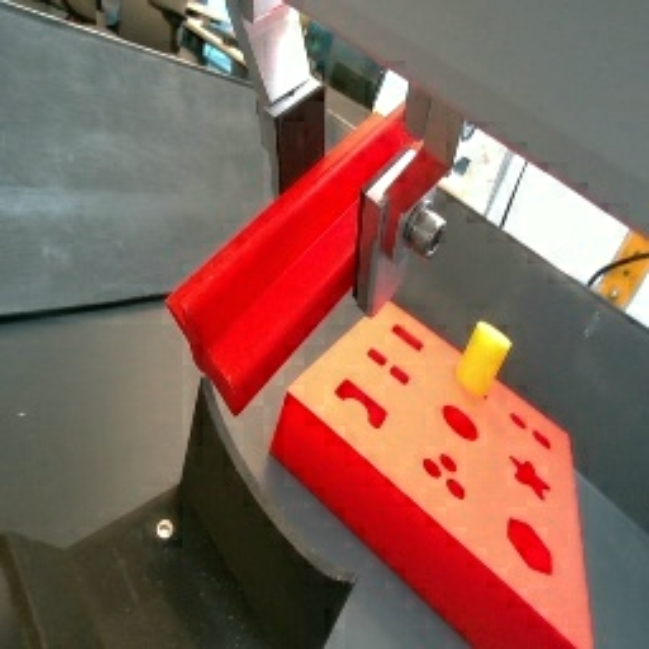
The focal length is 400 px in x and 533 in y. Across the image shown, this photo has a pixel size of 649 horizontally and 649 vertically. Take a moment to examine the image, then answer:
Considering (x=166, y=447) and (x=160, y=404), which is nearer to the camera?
(x=166, y=447)

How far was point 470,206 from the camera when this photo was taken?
1.847 feet

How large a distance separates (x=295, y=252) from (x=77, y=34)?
15.21 inches

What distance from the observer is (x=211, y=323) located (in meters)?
0.115

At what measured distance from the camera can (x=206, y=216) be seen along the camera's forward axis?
0.454 m

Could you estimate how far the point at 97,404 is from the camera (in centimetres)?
28.7

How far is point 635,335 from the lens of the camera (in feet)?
1.515

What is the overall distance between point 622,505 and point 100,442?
548 millimetres

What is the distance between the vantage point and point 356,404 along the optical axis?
1.036ft

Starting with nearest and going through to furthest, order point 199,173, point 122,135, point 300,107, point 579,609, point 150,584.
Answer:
1. point 300,107
2. point 150,584
3. point 579,609
4. point 122,135
5. point 199,173

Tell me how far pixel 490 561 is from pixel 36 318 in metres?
0.368

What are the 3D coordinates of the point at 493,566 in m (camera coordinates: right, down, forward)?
(0.113, 0.117, 0.251)

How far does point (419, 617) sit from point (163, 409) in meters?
0.218

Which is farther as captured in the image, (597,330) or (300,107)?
(597,330)

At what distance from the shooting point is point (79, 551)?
0.211m

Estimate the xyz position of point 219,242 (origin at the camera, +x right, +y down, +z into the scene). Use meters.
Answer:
(-0.114, -0.072, 0.461)

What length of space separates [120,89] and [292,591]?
395mm

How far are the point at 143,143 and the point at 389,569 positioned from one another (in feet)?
1.251

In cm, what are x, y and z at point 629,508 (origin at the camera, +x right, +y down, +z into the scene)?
(36.2, 16.0, 45.4)

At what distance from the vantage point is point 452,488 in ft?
0.987

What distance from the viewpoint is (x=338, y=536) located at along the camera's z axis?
0.290 meters

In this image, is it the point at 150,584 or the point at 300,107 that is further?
the point at 150,584

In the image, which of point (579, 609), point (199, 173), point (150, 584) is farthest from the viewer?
point (199, 173)
